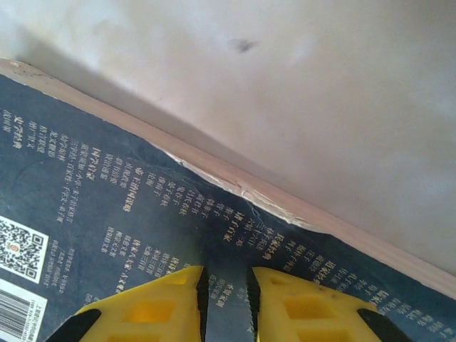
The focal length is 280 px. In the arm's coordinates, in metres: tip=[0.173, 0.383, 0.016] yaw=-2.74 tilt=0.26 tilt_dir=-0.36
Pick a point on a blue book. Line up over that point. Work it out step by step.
Blue book: pixel (107, 206)
Going straight down, the gripper lands at: (231, 276)
Offset right in the picture ≈ -0.042 m
Offset up in the picture ≈ 0.023 m
Picture right, in the arm's axes = (cos(yaw), sin(yaw)) = (cos(-2.74), sin(-2.74)) = (-0.920, -0.391)
Picture up, in the arm's axes = (-sin(yaw), cos(yaw)) = (0.391, -0.920)
Move = offset right × picture right + offset up × picture up = -0.042 × (-0.920, -0.391) + 0.023 × (0.391, -0.920) = (0.048, -0.005) m
Target = tip + move = (0.173, 0.383) + (0.048, -0.005) = (0.221, 0.378) m
Length of the move = √(0.048² + (-0.005)²) = 0.048 m
Lined up to begin with (within 0.02 m)? 0.048 ≥ 0.02, so no
